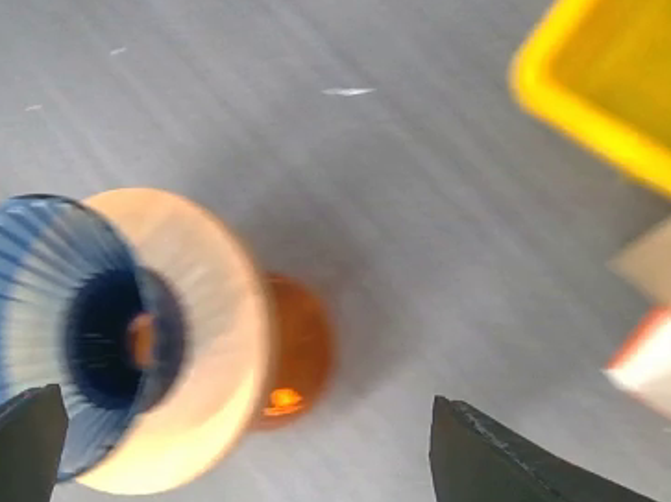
### Report the depth value at the spot at (466, 453).
About 12.5 centimetres

### Estimate the true distance between the spot at (48, 253) and the spot at (21, 480).
About 15.1 centimetres

### Of the spot at (21, 480) and the spot at (609, 237), which is a longer way from the camera?
The spot at (609, 237)

### Depth of the spot at (601, 82) from the viewer?
About 36.7 centimetres

### Straight-line distance, the spot at (418, 72) to the spot at (281, 148)?
About 8.4 centimetres

### What's the camera depth reading for the spot at (281, 148)?
About 41.8 centimetres

